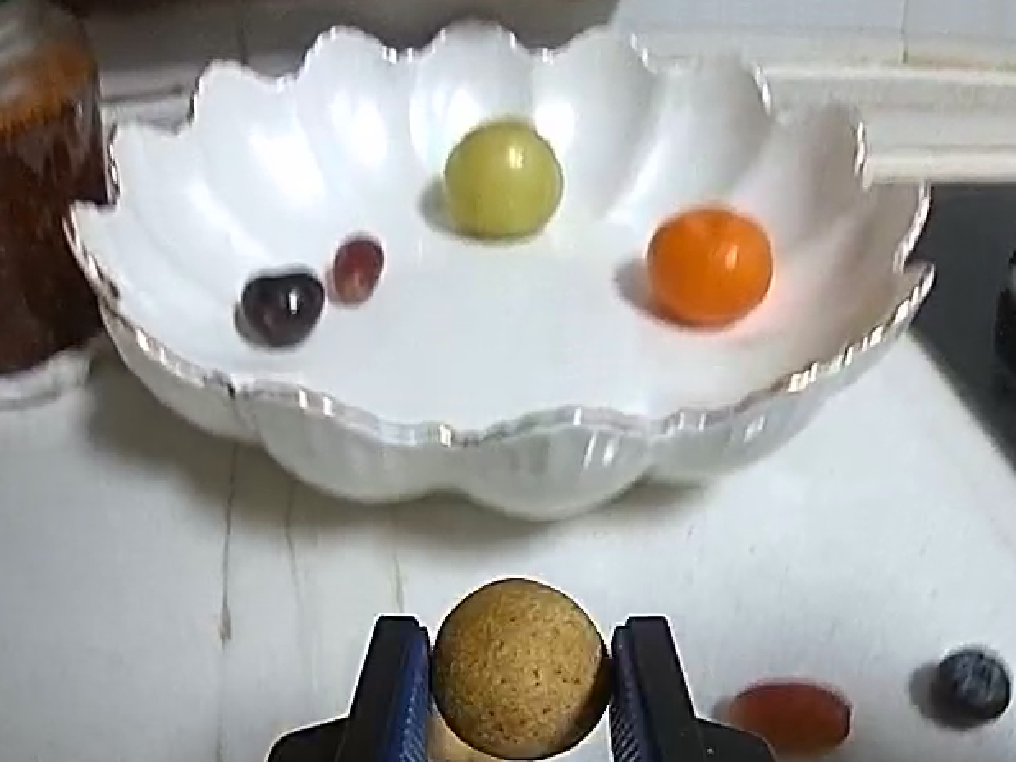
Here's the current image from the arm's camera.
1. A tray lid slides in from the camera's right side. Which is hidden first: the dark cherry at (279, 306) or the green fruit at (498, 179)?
The green fruit.
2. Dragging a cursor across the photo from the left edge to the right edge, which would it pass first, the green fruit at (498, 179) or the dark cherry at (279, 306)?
The dark cherry.
